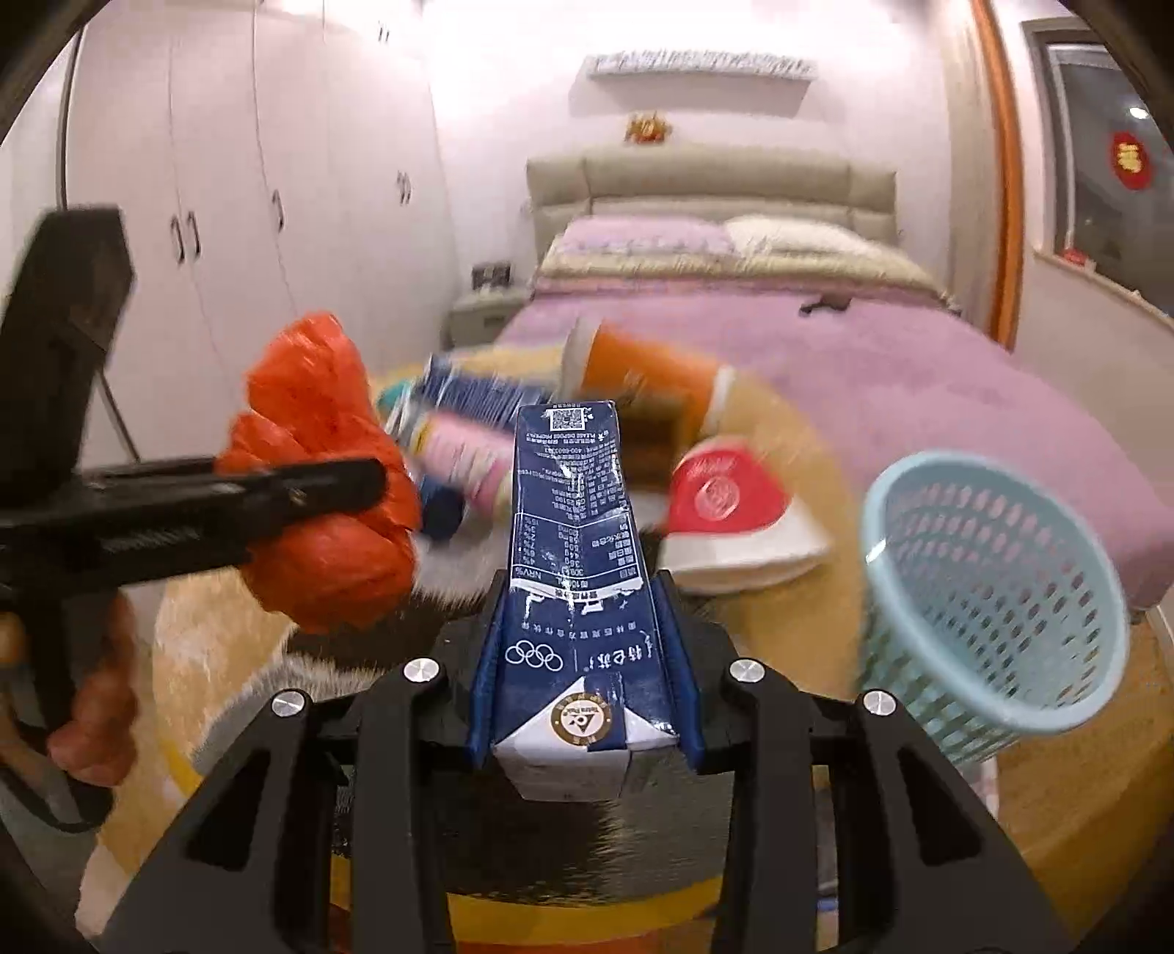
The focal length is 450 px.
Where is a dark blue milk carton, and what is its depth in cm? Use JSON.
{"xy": [580, 704], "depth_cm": 8.2}
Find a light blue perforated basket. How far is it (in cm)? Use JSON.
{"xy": [960, 561], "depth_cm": 32.9}
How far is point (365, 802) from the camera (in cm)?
4.3
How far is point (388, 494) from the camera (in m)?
0.163
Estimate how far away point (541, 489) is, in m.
0.141
